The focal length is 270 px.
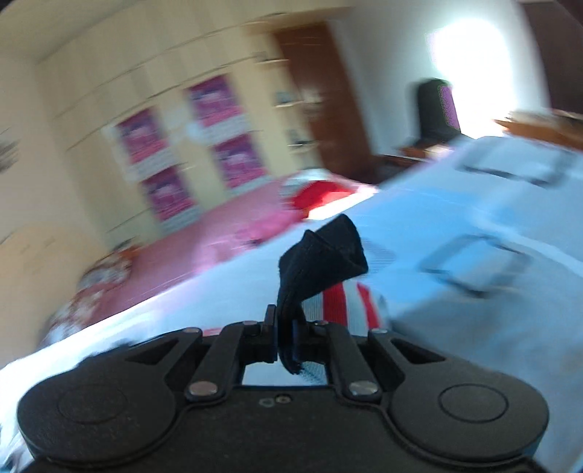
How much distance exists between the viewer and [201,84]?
6.883ft

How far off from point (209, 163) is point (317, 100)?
151.2 centimetres

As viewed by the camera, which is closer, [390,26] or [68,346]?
[68,346]

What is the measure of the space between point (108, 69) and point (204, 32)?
97.9cm

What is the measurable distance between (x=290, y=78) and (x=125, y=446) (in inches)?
130.95

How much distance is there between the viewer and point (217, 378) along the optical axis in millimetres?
62

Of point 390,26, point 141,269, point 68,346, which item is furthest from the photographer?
point 390,26

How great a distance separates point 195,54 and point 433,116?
7.314 feet

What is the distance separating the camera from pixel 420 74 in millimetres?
2075

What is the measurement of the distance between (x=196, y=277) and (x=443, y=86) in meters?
2.49

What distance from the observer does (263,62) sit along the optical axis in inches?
90.04

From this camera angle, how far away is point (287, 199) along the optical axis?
143.6 cm

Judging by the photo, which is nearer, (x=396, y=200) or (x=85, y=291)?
(x=396, y=200)

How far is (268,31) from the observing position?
2.31m

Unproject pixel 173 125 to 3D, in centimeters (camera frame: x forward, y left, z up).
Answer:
(217.5, 105.9, 115.5)

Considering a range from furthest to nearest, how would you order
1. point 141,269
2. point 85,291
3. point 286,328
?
1. point 141,269
2. point 85,291
3. point 286,328

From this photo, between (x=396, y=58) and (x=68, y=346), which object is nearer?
(x=68, y=346)

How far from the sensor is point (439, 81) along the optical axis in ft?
5.90

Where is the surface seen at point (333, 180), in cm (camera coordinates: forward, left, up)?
(135.1, -22.8, 36.2)

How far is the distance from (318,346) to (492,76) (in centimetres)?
259.9

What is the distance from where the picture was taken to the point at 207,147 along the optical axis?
2349mm

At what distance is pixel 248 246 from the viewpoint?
108.6 cm

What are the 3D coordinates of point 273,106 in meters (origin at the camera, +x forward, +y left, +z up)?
(2.372, 0.151, 1.390)
